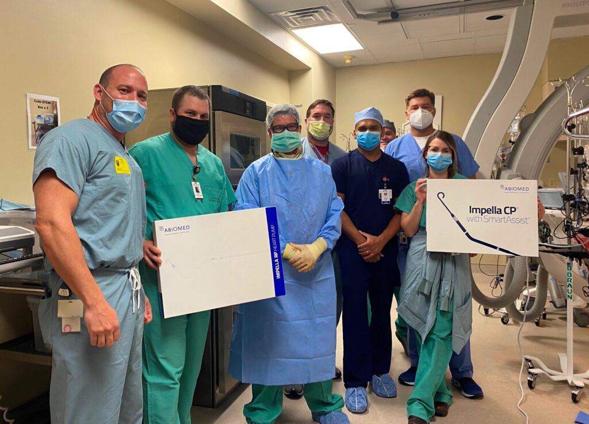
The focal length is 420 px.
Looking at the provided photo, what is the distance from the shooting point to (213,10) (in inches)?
138

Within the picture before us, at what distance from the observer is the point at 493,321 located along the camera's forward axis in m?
3.89

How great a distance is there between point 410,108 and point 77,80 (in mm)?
2055

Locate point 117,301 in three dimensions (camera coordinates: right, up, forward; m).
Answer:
(-0.56, -0.28, 1.33)

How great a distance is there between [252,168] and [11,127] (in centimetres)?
127

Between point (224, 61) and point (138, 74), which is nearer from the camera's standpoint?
point (138, 74)

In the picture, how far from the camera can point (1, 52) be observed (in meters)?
2.10

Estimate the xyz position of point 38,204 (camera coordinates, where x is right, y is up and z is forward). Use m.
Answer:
(-0.73, 0.02, 1.20)

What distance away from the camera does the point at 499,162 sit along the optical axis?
429 centimetres

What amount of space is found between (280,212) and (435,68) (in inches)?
199

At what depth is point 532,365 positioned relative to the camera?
111 inches

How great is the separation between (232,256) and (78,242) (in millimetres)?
642

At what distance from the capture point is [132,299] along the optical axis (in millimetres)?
1399

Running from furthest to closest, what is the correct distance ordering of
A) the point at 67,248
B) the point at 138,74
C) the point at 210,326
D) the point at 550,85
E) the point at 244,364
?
the point at 550,85 → the point at 210,326 → the point at 244,364 → the point at 138,74 → the point at 67,248

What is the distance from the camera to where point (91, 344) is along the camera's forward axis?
1.29 meters

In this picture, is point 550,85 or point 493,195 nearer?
point 493,195

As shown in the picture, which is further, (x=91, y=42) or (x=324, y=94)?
(x=324, y=94)

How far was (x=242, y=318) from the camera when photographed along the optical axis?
2.00 metres

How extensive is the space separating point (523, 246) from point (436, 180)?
525 millimetres

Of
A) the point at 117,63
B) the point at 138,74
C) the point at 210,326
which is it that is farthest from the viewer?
the point at 117,63

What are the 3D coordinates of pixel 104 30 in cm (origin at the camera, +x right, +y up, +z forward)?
(-123, 117, 272)

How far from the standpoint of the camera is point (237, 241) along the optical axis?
1.74m

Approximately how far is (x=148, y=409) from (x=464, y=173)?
6.90 ft
